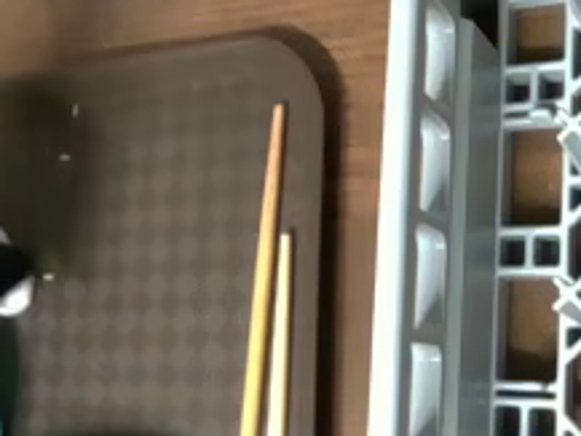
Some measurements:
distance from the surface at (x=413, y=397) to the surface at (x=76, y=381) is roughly twenty-two centimetres
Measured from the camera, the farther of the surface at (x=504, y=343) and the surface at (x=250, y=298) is the surface at (x=250, y=298).
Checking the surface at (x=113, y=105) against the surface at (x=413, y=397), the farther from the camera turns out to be the surface at (x=113, y=105).
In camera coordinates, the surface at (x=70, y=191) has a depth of forty-seven centimetres.
